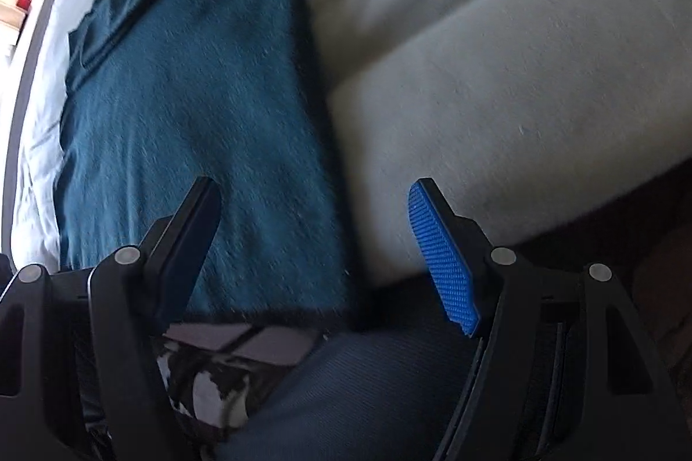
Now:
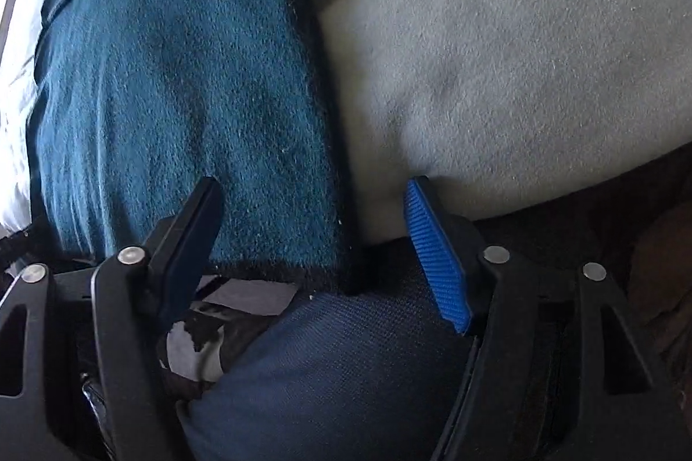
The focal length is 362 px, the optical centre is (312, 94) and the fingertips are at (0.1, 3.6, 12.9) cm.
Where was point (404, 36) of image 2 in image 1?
[397, 116]
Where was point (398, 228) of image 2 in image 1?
[401, 271]
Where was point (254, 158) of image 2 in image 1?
[275, 222]
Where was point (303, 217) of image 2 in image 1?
[317, 270]
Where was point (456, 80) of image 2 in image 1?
[439, 150]
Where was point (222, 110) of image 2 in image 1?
[247, 181]
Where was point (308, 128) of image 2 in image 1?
[319, 196]
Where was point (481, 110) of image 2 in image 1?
[460, 173]
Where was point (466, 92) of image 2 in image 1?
[447, 159]
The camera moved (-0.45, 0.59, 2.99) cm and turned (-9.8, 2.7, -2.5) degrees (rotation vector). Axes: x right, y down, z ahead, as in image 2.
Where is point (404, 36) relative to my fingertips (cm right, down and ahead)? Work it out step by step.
Same point in image 1: (397, 116)
Lens distortion: small
Without the rotation = (397, 116) rotated by (9.8, -2.7, 2.5) degrees = (380, 57)
Disparity in x = 380 - 404 = -24 px
Pixels from centre = 380 - 312 = 68 px
Depth = (focal length * move right - pixels from centre * move ahead) / disparity = (362 * (-0.45) - 68 * 2.99) / (-24) = (-162.9 - 203.32) / (-24) = -366.22 / (-24) = 15.3 cm
Right of the camera: about 4.0 cm
Down from the camera: about -2.5 cm
Offset = (right, down, depth) - fingertips = (4.0, -2.5, 15.3) - (0.1, 3.6, 12.9) = (3.9, -6.1, 2.4) cm
Between the fingers? no
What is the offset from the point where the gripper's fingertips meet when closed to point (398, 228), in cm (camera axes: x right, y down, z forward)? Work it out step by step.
Same point in image 1: (401, 271)
Lens distortion: too large to triangulate
Depth: about 12.8 cm
Right of the camera: about 3.2 cm
Down from the camera: about 5.1 cm
Offset = (right, down, depth) - fingertips = (3.2, 5.1, 12.8) - (0.1, 3.6, 12.9) = (3.1, 1.5, -0.1) cm
Between the fingers? maybe
